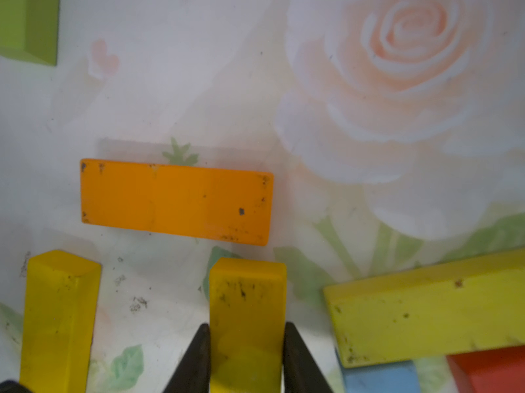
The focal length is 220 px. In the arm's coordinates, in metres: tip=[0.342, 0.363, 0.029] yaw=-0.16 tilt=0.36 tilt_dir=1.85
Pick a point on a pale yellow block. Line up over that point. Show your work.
Pale yellow block: at (447, 299)
Spot straight below the gripper: (247, 329)
Gap right in the image ~ 0.076 m
Gap up in the image ~ 0.018 m
Image right, in the arm's axes = (cos(yaw), sin(yaw)) = (cos(-0.16), sin(-0.16)) = (0.987, -0.159)
Image up, in the arm's axes = (-sin(yaw), cos(yaw)) = (0.159, 0.987)
Move = gap right * image right + gap up * image up = 0.076 * (0.987, -0.159) + 0.018 * (0.159, 0.987) = (0.078, 0.006) m
Goal = tip + move = (0.342, 0.363) + (0.078, 0.006) = (0.420, 0.369) m
Length of the move = sqrt(0.078**2 + 0.006**2) = 0.078 m
Lined up before moving (within 0.02 m)? 0.078 >= 0.02, so no
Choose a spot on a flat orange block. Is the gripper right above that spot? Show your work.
Flat orange block: at (176, 201)
Spot straight below the gripper: (247, 329)
Gap right in the image ~ -0.033 m
Gap up in the image ~ 0.051 m
Image right, in the arm's axes = (cos(yaw), sin(yaw)) = (cos(-0.16), sin(-0.16)) = (0.987, -0.159)
Image up, in the arm's axes = (-sin(yaw), cos(yaw)) = (0.159, 0.987)
Move = gap right * image right + gap up * image up = -0.033 * (0.987, -0.159) + 0.051 * (0.159, 0.987) = (-0.024, 0.056) m
Goal = tip + move = (0.342, 0.363) + (-0.024, 0.056) = (0.318, 0.419) m
Length of the move = sqrt((-0.024)**2 + 0.056**2) = 0.061 m
Lined up (within 0.02 m)? 0.061 >= 0.02, so no
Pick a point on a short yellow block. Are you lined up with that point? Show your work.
Short yellow block: at (246, 299)
Spot straight below the gripper: (247, 329)
Gap right in the image ~ 0.001 m
Gap up in the image ~ 0.019 m
Image right, in the arm's axes = (cos(yaw), sin(yaw)) = (cos(-0.16), sin(-0.16)) = (0.987, -0.159)
Image up, in the arm's axes = (-sin(yaw), cos(yaw)) = (0.159, 0.987)
Move = gap right * image right + gap up * image up = 0.001 * (0.987, -0.159) + 0.019 * (0.159, 0.987) = (0.004, 0.019) m
Goal = tip + move = (0.342, 0.363) + (0.004, 0.019) = (0.346, 0.382) m
Length of the move = sqrt(0.004**2 + 0.019**2) = 0.019 m
Lined up (within 0.02 m)? 0.019 < 0.02, so yes
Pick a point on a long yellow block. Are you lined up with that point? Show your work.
Long yellow block: at (58, 316)
Spot straight below the gripper: (247, 329)
Gap right in the image ~ -0.097 m
Gap up in the image ~ -0.006 m (as if seen from straight overhead; perspective puts the point's pixel above the landing spot)
Image right, in the arm's axes = (cos(yaw), sin(yaw)) = (cos(-0.16), sin(-0.16)) = (0.987, -0.159)
Image up, in the arm's axes = (-sin(yaw), cos(yaw)) = (0.159, 0.987)
Move = gap right * image right + gap up * image up = -0.097 * (0.987, -0.159) + (-0.006) * (0.159, 0.987) = (-0.097, 0.010) m
Goal = tip + move = (0.342, 0.363) + (-0.097, 0.010) = (0.245, 0.373) m
Length of the move = sqrt((-0.097)**2 + 0.010**2) = 0.098 m
Lined up (within 0.02 m)? 0.098 >= 0.02, so no
